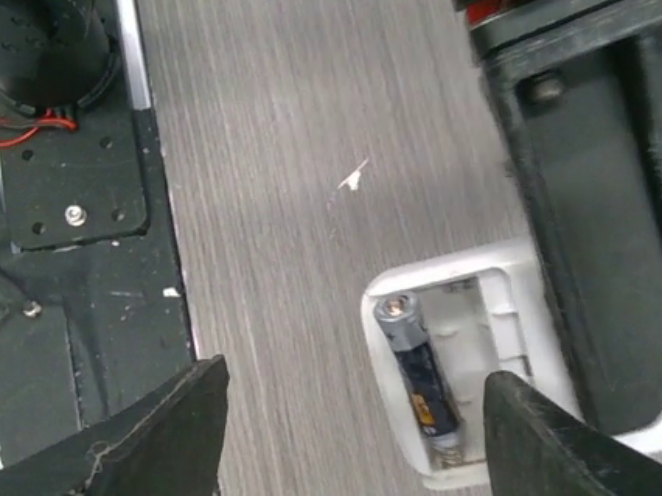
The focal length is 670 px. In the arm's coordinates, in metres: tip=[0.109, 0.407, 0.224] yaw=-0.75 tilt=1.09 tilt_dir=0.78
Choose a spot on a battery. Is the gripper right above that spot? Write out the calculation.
Battery: pixel (401, 321)
Spot straight below the gripper: (325, 417)
Offset right in the picture ~ 0.010 m
Offset up in the picture ~ 0.012 m
Picture right, in the arm's axes = (cos(yaw), sin(yaw)) = (cos(-0.75), sin(-0.75)) = (0.732, -0.682)
Picture up, in the arm's axes = (-sin(yaw), cos(yaw)) = (0.682, 0.732)
Move = offset right * picture right + offset up * picture up = 0.010 * (0.732, -0.682) + 0.012 * (0.682, 0.732) = (0.016, 0.002) m
Goal = tip + move = (0.109, 0.407) + (0.016, 0.002) = (0.125, 0.409) m
Length of the move = sqrt(0.016**2 + 0.002**2) = 0.016 m
Lined up (within 0.02 m)? 0.016 < 0.02, so yes
